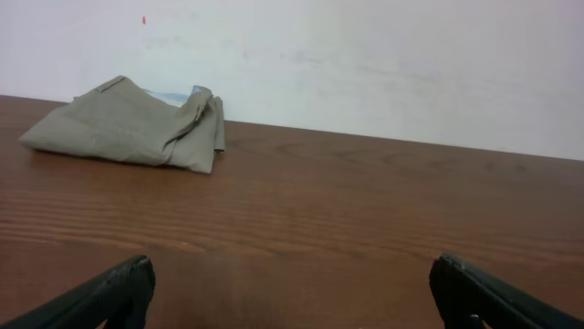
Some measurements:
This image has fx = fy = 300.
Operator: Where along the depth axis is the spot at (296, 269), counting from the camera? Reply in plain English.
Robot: Around 31.2 cm.
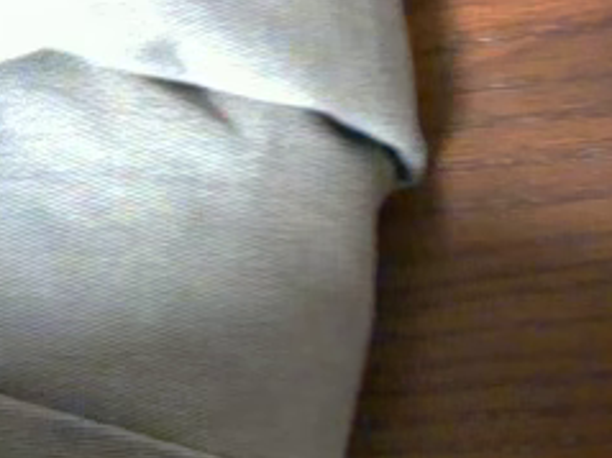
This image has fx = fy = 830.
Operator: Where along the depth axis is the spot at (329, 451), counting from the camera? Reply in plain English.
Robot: Around 9.1 cm.
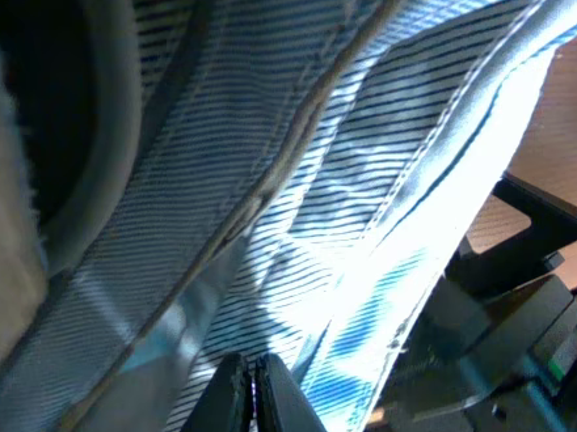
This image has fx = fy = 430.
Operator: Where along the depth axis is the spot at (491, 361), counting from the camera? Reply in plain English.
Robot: Around 10.2 cm.
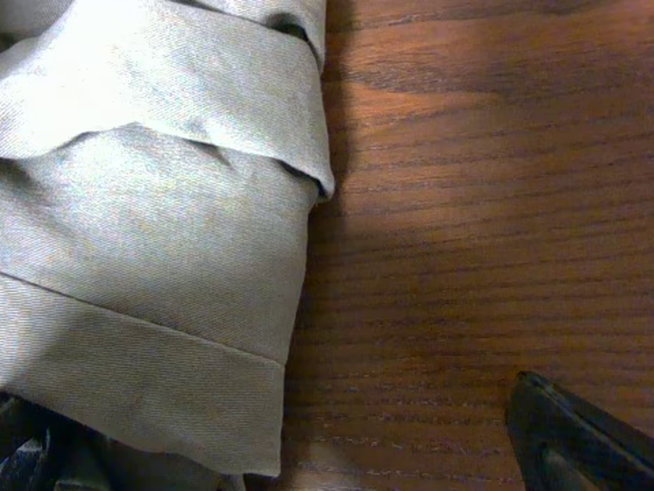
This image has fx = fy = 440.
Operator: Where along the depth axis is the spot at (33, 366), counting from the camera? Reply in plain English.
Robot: Around 7.8 cm.
